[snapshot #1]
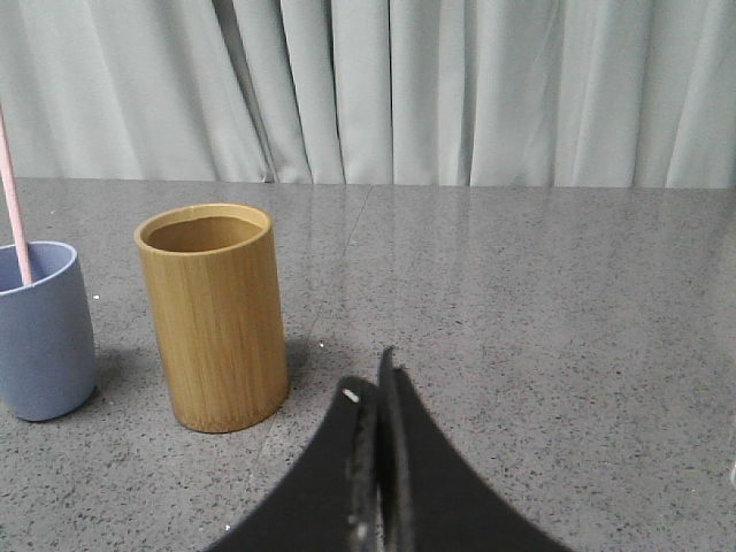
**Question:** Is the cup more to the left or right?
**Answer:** Left.

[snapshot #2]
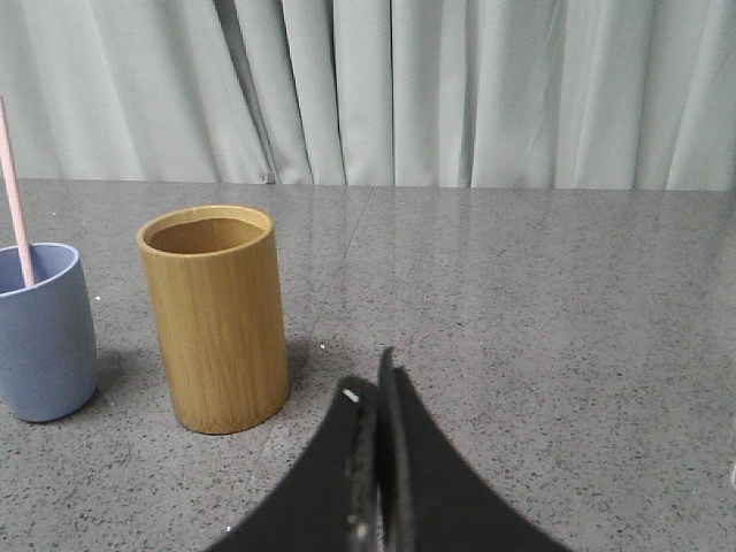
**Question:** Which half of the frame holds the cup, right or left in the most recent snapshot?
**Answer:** Left.

